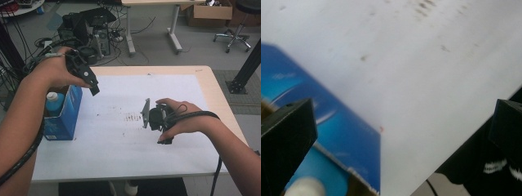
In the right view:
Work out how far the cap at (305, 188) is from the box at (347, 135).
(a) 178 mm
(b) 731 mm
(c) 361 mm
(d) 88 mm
(d) 88 mm

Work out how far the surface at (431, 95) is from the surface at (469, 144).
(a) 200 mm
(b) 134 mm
(a) 200 mm

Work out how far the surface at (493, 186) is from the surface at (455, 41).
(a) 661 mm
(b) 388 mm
(b) 388 mm

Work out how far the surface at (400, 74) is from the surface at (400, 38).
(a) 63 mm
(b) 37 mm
(a) 63 mm

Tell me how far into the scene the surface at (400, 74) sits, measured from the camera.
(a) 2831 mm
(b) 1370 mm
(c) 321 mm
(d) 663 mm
(c) 321 mm

